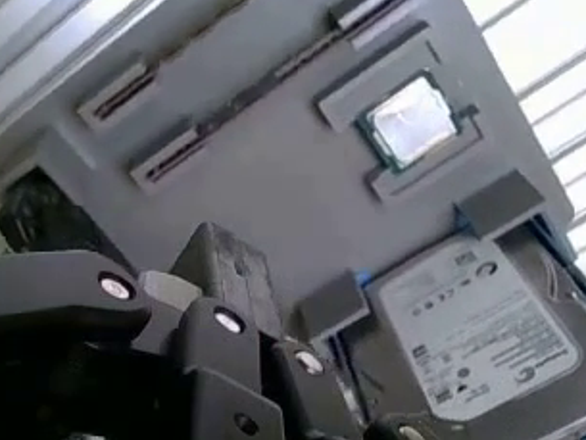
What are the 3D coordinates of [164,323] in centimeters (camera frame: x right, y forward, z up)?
(-2.0, 11.6, -1.6)

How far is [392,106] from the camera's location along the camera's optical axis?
35.3 cm

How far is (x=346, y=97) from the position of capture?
1.152 ft

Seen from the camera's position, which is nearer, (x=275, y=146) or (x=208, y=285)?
(x=208, y=285)

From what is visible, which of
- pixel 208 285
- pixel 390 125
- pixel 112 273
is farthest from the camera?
pixel 390 125

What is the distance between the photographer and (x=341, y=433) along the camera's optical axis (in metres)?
0.109

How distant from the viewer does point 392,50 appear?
0.346 meters

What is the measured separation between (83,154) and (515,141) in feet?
0.672

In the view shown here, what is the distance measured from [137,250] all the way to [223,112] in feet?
0.278

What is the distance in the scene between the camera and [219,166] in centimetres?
36.7

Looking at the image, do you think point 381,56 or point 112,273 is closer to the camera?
point 112,273

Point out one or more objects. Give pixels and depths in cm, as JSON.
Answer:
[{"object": "tray", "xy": [248, 191], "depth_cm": 37.4}]

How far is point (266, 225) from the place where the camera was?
0.383 meters

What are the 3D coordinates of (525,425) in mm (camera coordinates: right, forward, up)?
(84, 284, -75)

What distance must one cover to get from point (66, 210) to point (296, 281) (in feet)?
0.423

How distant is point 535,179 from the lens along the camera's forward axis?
1.284ft

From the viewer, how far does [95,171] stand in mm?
359

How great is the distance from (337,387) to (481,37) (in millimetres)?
269
